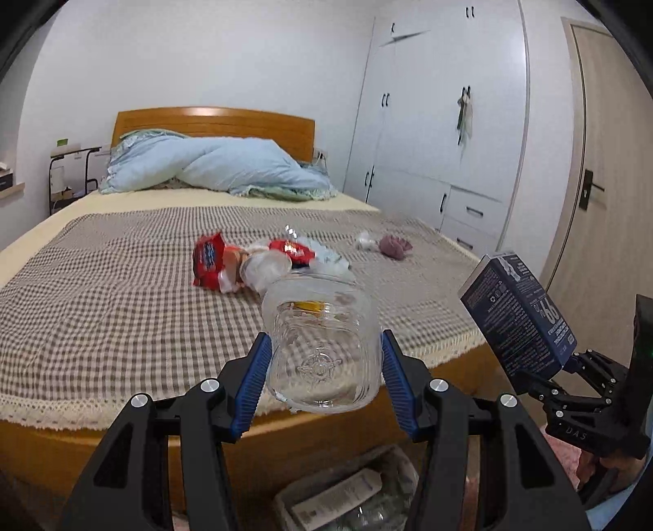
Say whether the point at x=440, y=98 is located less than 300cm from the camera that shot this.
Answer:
Yes.
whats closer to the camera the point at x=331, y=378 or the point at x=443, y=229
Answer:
From the camera's viewpoint, the closer of the point at x=331, y=378 and the point at x=443, y=229 is the point at x=331, y=378.
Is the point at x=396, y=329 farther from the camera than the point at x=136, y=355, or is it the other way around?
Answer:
In this photo, of the point at x=396, y=329 and the point at x=136, y=355, the more distant one is the point at x=396, y=329.
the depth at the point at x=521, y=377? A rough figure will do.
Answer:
The picture puts the point at x=521, y=377 at a depth of 16cm.
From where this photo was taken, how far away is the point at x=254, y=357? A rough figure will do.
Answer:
Measured from the camera, the point at x=254, y=357 is 9cm away.
